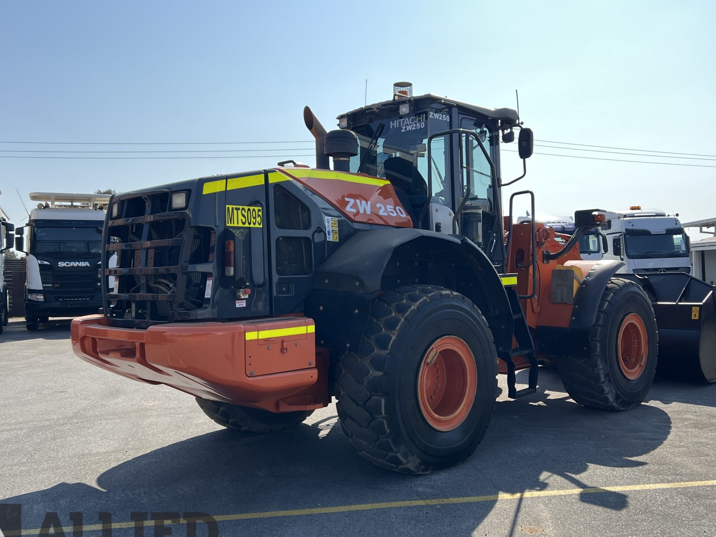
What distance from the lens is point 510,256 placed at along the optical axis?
20.4 ft

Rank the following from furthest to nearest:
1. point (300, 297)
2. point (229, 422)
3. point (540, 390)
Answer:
point (540, 390) → point (229, 422) → point (300, 297)

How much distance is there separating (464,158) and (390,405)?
8.12 ft

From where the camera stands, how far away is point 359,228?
473 cm

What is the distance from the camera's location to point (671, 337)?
7.59 m

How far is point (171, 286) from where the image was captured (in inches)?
164

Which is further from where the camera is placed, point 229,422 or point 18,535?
point 229,422

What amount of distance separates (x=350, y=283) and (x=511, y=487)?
1.73m

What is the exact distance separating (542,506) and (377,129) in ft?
11.2

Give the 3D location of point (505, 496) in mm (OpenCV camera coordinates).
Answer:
(949, 1461, 4045)

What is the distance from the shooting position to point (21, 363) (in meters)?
10.8

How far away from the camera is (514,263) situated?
624 cm

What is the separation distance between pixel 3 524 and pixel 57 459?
1305 mm

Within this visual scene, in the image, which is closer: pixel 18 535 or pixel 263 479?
pixel 18 535

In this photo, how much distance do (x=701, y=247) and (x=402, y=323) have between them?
85.1 feet

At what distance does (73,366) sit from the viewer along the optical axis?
10.3 metres

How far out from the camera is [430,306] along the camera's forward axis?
14.3 feet

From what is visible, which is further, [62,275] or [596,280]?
[62,275]

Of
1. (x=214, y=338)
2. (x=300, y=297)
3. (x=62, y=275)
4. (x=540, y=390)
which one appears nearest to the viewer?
(x=214, y=338)

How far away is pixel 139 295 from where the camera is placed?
4.33 metres

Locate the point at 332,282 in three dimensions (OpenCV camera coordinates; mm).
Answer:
(-173, 95, 4239)

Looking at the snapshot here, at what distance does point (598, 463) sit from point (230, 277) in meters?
3.02

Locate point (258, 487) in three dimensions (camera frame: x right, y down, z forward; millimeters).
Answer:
(-679, 1497, 4401)
